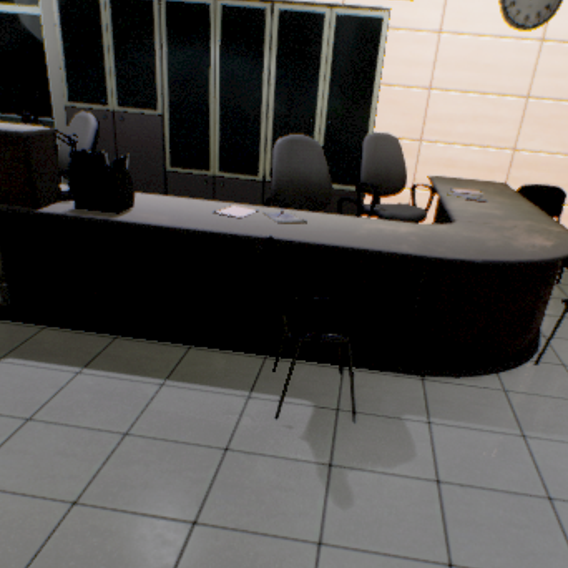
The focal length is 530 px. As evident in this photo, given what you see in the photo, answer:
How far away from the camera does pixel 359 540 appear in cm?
194

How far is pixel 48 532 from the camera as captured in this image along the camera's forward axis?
6.17 feet

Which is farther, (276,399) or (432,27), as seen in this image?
(432,27)

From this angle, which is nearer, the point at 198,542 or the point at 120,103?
the point at 198,542

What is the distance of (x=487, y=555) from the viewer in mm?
1904

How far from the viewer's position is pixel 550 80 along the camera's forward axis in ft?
19.1

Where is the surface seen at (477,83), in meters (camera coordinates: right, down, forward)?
(2.01, -2.00, 5.95)

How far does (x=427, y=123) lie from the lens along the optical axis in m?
6.13

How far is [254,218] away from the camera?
3.55 metres

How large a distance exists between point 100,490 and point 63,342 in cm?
150

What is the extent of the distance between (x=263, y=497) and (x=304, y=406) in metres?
0.79

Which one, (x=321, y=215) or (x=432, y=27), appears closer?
(x=321, y=215)

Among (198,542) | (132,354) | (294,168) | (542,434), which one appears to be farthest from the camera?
(294,168)

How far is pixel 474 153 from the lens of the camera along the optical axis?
6145 millimetres

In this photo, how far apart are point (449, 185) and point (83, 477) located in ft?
15.2

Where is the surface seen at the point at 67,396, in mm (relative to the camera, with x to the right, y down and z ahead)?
(-1160, 614, 2797)

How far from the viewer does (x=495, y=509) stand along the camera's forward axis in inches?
85.1

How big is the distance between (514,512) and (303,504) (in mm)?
922

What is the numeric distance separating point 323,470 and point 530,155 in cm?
499

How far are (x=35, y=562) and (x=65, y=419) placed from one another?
92 cm

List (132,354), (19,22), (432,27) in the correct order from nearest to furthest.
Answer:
(132,354) < (432,27) < (19,22)

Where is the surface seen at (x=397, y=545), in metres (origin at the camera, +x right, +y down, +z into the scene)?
(0.45, 1.03, 1.92)

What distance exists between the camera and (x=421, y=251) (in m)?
3.08
